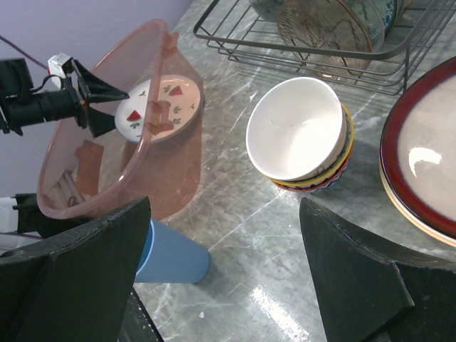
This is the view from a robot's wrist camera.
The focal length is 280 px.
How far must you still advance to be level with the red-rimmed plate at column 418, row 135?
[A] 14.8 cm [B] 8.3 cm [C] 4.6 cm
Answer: [A] 14.8 cm
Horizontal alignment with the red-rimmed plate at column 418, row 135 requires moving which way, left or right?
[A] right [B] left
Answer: [A] right
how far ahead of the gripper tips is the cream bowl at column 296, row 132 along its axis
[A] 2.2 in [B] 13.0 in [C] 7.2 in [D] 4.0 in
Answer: [C] 7.2 in
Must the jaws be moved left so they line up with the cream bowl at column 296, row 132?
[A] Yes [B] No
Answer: [B] No
